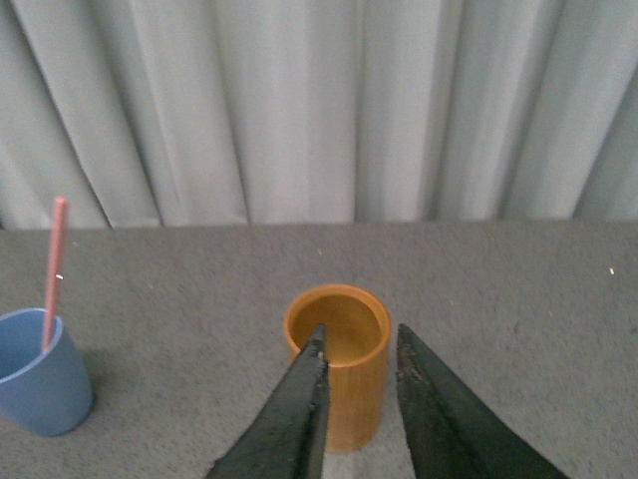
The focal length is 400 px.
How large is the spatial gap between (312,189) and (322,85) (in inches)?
5.90

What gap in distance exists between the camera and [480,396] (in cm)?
38.3

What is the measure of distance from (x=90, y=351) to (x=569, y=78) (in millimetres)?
697

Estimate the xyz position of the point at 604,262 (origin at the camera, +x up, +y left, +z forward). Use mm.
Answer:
(-25, -391, 539)

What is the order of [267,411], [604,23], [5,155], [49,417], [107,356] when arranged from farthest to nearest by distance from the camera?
[5,155], [604,23], [107,356], [49,417], [267,411]

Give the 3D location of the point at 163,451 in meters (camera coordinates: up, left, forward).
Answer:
(-0.183, 0.137, 0.348)

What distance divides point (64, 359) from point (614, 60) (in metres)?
0.689

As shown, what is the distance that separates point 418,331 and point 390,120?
11.57 inches

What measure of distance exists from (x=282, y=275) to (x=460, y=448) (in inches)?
18.56

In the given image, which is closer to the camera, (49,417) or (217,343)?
(49,417)

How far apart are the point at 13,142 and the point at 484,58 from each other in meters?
0.653

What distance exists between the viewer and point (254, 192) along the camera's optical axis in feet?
2.033

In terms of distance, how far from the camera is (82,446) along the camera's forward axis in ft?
1.157

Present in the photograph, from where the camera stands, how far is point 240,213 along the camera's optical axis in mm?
622

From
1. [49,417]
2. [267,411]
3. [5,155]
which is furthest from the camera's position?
[5,155]

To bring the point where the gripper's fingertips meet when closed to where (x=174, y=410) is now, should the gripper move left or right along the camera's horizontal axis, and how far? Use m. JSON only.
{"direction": "left", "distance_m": 0.146}

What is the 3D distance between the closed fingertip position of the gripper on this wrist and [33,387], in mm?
321

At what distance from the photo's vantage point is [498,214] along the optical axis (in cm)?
66.8

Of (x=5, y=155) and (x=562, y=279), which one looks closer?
(x=562, y=279)

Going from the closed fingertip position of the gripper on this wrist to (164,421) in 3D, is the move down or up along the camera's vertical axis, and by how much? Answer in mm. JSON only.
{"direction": "down", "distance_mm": 144}

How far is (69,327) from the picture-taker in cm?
46.5

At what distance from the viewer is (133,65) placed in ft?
1.640

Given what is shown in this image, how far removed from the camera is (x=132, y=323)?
1.536ft

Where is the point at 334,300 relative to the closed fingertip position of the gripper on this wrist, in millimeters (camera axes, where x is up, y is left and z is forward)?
(-23, -4, 219)

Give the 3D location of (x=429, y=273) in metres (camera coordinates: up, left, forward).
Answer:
(-0.039, -0.146, 0.529)

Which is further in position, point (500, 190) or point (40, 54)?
point (500, 190)

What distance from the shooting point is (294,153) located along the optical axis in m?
0.561
